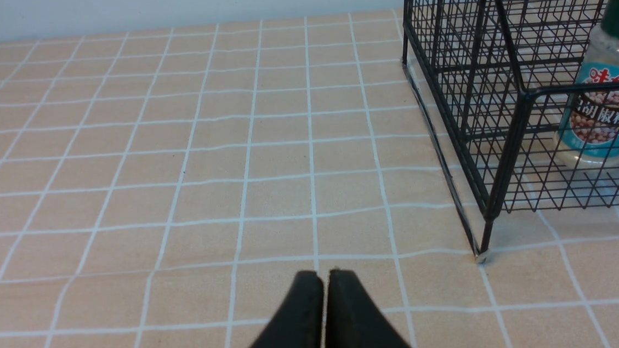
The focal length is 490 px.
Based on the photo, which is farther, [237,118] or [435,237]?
[237,118]

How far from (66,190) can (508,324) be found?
305 mm

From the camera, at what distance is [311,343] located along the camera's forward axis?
82mm

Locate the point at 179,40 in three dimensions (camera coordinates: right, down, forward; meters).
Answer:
(-0.138, -0.141, 0.530)

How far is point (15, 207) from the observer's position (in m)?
0.35

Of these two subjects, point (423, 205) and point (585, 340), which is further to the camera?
point (423, 205)

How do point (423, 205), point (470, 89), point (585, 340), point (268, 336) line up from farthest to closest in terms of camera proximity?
point (423, 205) > point (470, 89) > point (585, 340) > point (268, 336)

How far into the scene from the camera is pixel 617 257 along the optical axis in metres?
0.28

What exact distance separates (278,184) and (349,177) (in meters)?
0.05

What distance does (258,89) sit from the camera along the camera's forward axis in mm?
446

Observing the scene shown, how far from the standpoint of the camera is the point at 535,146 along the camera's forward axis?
35.7cm

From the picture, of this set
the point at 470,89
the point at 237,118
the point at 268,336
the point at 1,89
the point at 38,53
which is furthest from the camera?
the point at 38,53

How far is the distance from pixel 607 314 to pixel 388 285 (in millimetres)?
113

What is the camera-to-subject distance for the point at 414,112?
0.40 meters

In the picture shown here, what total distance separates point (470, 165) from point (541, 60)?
199 millimetres

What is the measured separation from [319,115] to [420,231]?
0.479 ft

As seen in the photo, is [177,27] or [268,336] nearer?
[268,336]

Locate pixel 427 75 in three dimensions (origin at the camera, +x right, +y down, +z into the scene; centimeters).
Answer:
(9.1, -7.6, 38.4)

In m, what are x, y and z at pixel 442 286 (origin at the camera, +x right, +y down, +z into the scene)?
(0.075, 0.063, 0.276)

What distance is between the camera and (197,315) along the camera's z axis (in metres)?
0.27

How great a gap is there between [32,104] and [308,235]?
30.3 cm

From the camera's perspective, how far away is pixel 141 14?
21.56 inches

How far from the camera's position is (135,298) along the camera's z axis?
0.28m
